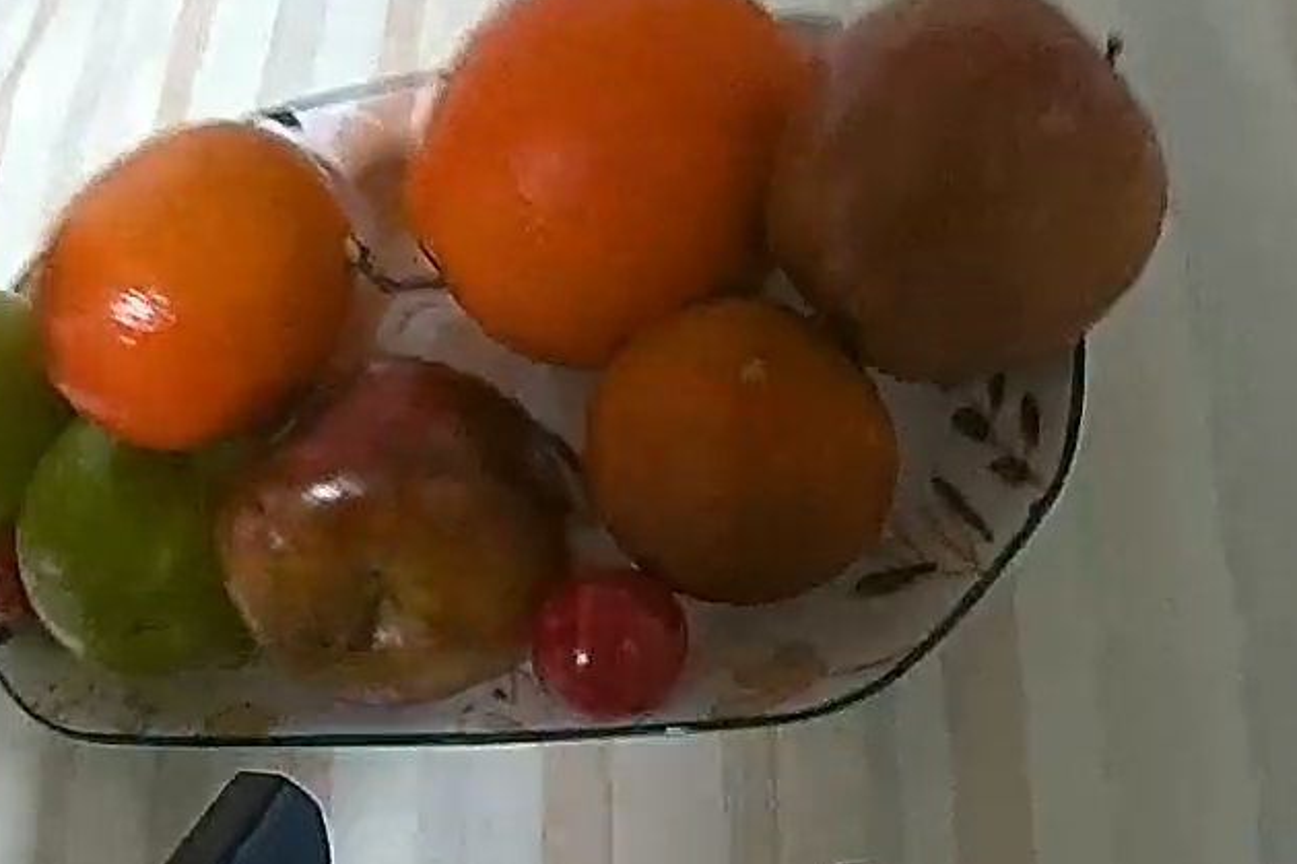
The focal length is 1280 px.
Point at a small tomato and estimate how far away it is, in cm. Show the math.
Position in the image: (607, 642)
Endpoints: (533, 644), (687, 644)
Span in the image = 687 − 533 = 154 px
Physical span ≈ 2.7 cm
Depth = focal length × physical span / span in the image = 1280 × 2.7 / 154 = 22.4 cm
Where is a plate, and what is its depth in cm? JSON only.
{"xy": [994, 518], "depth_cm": 23.0}
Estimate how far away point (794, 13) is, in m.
0.313
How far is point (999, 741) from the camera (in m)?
0.238
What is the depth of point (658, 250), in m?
0.219
